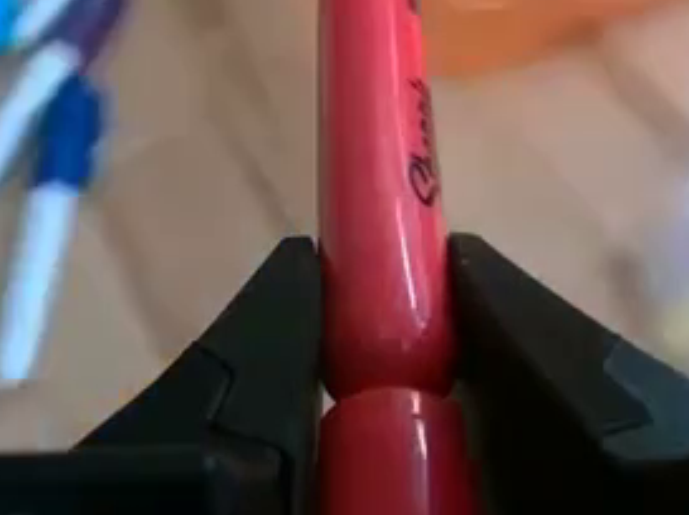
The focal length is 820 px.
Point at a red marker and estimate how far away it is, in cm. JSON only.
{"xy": [389, 326], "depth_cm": 8.6}
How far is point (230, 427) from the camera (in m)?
0.061
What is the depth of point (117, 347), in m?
0.210
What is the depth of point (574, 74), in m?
0.269
